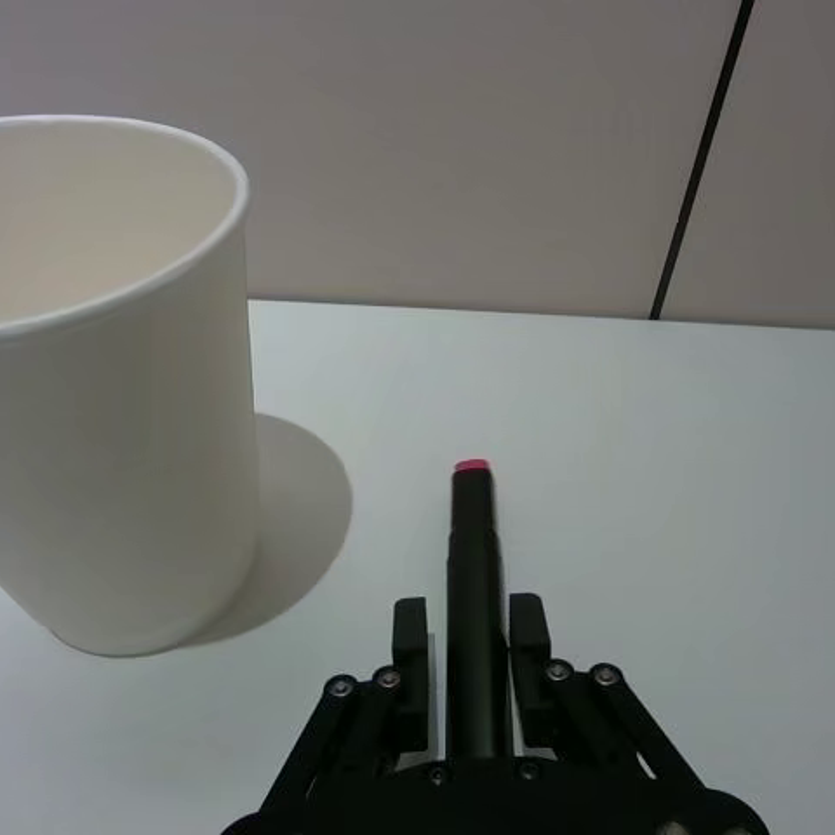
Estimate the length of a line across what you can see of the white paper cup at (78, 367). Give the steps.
True size ≈ 13.4 cm
Opposite edges: (78, 117), (78, 646)
Apparent size = 646 - 117 = 529 px
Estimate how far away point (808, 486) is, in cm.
24.5
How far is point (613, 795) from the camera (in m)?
0.10
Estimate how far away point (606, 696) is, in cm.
14.1
